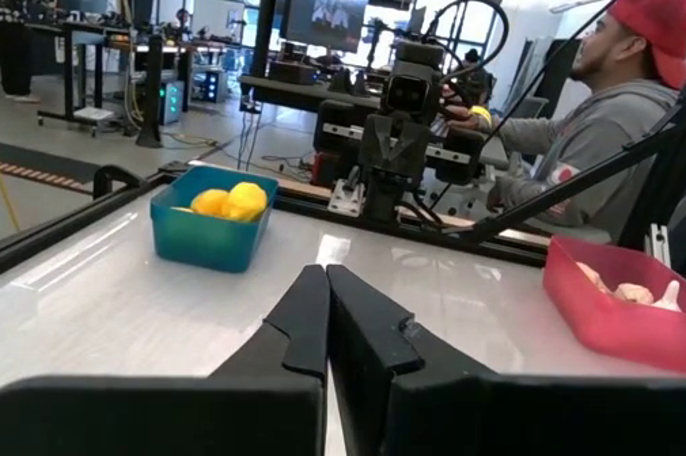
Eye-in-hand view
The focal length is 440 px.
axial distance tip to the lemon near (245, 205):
39 centimeters
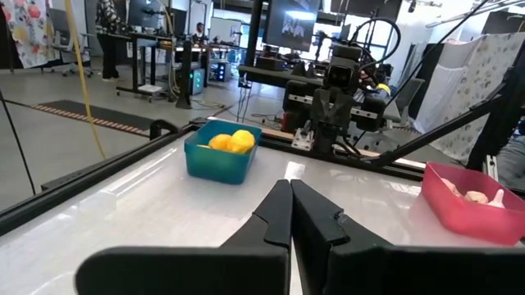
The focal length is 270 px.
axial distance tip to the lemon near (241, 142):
39 centimeters
